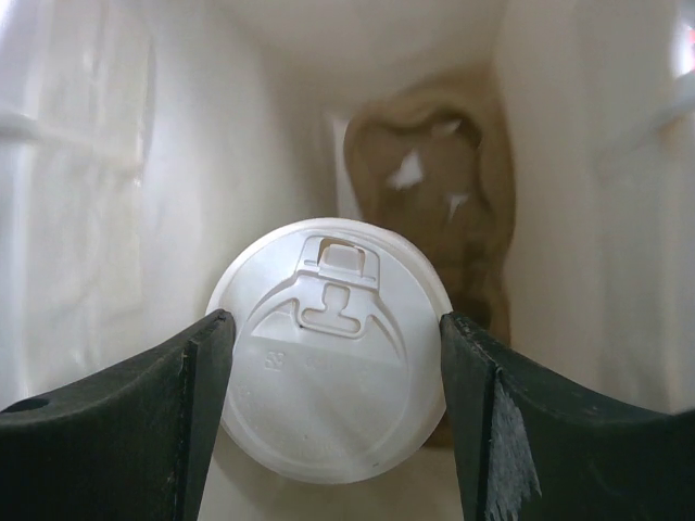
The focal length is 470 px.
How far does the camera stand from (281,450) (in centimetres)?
15.0

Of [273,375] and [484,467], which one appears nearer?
[484,467]

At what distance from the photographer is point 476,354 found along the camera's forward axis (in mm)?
104

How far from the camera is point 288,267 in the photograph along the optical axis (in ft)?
0.49

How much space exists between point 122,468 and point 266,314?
7.8 centimetres

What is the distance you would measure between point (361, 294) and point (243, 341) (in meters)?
0.04

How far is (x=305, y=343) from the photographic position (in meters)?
0.15

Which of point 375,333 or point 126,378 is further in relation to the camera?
point 375,333

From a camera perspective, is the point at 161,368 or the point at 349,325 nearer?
the point at 161,368

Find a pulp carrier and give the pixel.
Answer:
[431,195]

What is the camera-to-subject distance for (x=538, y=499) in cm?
6.9

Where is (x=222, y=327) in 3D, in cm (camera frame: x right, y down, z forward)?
(-3.5, 1.9, 13.1)

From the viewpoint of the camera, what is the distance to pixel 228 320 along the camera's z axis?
0.14 m

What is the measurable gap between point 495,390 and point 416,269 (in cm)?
6.2

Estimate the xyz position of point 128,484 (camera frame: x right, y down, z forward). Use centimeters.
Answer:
(-3.6, 3.7, 7.8)

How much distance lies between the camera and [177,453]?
9.9 centimetres

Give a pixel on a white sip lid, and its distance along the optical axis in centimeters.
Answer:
[328, 380], 15.1 centimeters

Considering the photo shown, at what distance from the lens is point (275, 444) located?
0.15m
